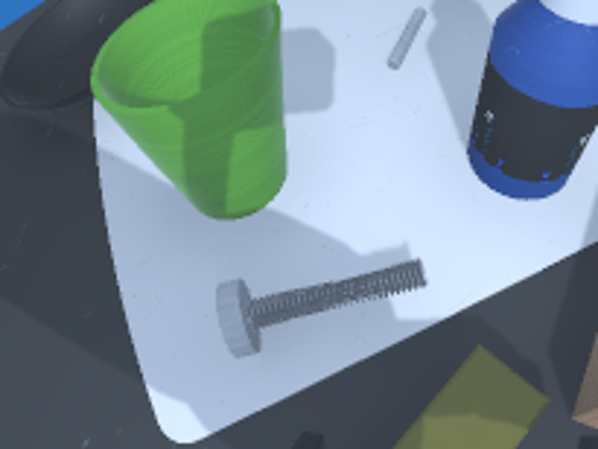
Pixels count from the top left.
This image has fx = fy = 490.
<question>Say the depth of the cup at (217, 123). Give it in centimeters. Answer in a sentence.</question>
<answer>It's about 16.1 centimetres away.</answer>
<question>Please estimate how far the bottle at (549, 77) lies from the bolt at (304, 301). Give it in centimeters. Tell me briefly.</question>
<answer>Around 11.6 centimetres, point to point.</answer>
<question>How far away from the viewer does the bolt at (304, 301) sit (centimeters)? Answer in a sentence.</question>
<answer>Its depth is about 17.8 centimetres.</answer>
